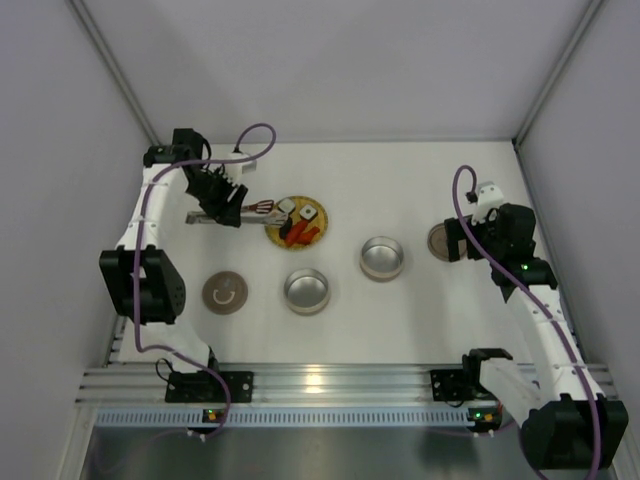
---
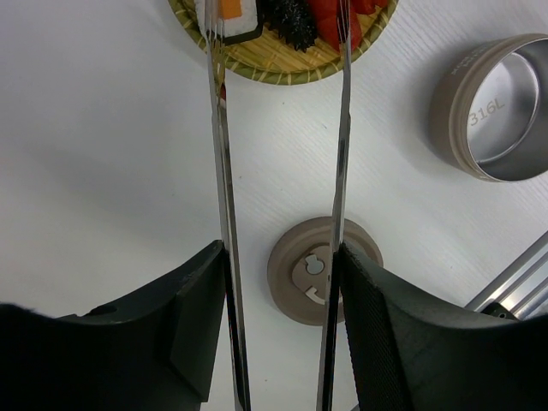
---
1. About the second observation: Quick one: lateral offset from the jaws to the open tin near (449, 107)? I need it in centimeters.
13.3 centimeters to the right
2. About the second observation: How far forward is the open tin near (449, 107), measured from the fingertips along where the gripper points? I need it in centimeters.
15.0 centimeters
